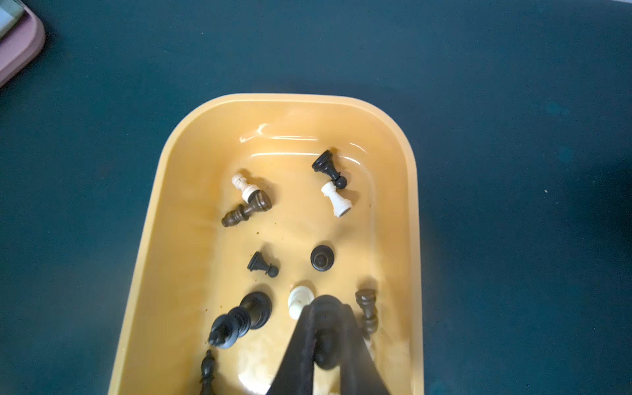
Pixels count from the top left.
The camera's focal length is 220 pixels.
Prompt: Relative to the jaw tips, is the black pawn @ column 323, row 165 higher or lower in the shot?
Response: higher

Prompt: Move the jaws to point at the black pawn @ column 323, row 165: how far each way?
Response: 0.003 m to the right, 0.022 m up

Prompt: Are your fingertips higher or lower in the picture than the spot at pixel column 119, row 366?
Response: higher

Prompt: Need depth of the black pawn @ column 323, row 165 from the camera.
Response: 0.196 m

